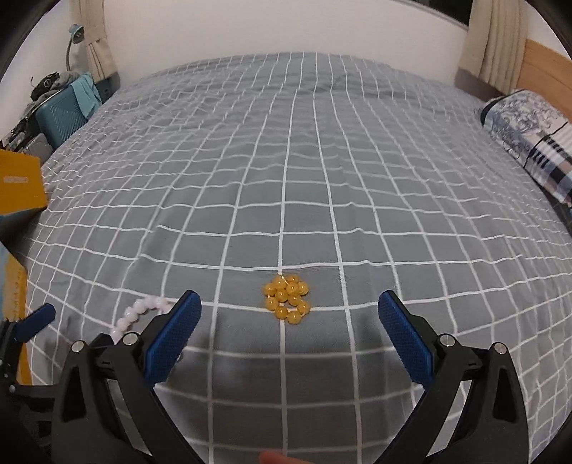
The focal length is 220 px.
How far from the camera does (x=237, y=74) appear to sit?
0.601 m

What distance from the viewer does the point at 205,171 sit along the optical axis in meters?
0.272

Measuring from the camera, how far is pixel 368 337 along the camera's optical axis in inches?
5.47

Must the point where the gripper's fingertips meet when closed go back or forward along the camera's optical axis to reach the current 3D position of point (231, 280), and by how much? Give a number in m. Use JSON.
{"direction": "forward", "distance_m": 0.039}

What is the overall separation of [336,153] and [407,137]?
19.3 cm

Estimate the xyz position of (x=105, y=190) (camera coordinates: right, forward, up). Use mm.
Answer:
(-293, 247, 66)

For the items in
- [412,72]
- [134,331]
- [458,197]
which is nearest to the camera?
[134,331]

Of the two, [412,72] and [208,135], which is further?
[412,72]

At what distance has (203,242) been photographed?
192mm

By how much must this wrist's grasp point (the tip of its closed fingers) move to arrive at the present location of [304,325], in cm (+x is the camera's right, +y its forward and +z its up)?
(0.8, 1.9, -3.0)

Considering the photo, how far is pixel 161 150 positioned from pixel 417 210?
41.3 centimetres

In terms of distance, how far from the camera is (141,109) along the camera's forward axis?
20.68 inches

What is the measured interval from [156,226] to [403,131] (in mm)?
474

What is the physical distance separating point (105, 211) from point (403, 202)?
0.384m

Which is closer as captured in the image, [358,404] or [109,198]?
[358,404]

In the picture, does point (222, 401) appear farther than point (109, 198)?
No

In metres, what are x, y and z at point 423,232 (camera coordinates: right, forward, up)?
(0.138, 0.203, 0.000)

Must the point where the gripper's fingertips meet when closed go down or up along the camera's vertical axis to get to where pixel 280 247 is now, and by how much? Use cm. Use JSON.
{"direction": "up", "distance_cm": 2.4}

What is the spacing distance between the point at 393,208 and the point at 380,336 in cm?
14.4

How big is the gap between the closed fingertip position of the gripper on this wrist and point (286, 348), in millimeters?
44

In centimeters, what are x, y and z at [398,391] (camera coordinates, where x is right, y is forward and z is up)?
(7.4, 11.2, -11.2)

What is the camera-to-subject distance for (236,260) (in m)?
0.181

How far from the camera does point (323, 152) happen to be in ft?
1.012

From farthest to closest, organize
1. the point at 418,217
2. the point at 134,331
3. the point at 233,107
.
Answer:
the point at 233,107, the point at 418,217, the point at 134,331

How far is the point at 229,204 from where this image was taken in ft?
0.738

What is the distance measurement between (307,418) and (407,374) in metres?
0.077

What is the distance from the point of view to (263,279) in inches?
6.74
